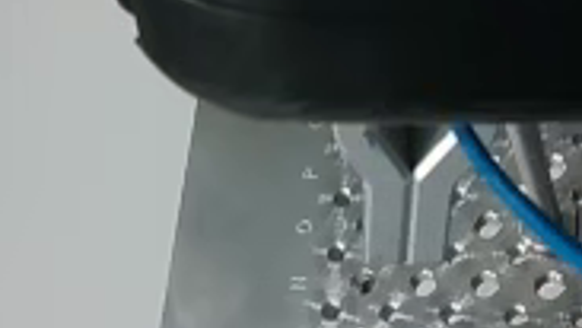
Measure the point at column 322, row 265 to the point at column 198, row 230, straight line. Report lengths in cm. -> 5 centimeters
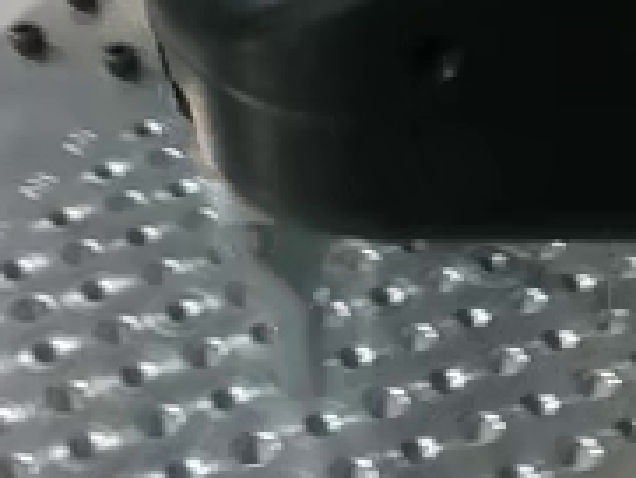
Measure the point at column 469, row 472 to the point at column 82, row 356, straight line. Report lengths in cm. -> 8 centimeters
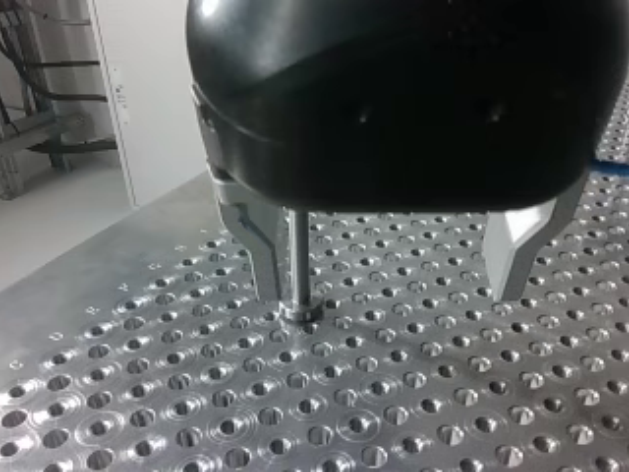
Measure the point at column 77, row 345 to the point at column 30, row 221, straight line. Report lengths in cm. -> 167 centimeters
